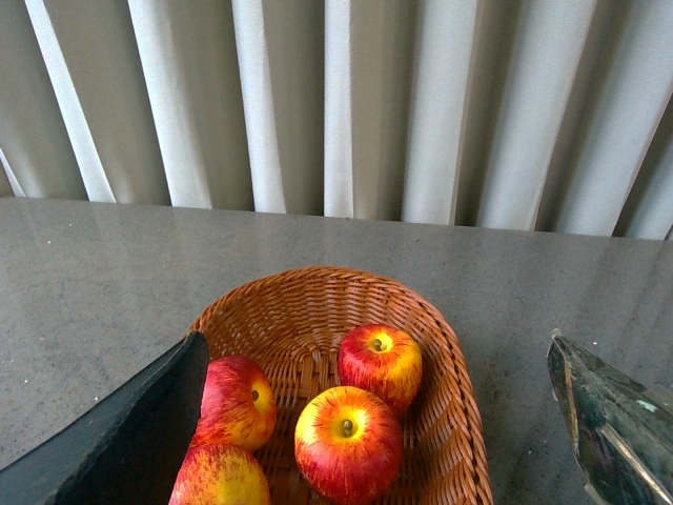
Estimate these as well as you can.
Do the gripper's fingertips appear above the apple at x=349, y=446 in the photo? Yes
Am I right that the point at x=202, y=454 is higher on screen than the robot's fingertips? No
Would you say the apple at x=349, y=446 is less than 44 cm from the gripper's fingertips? Yes
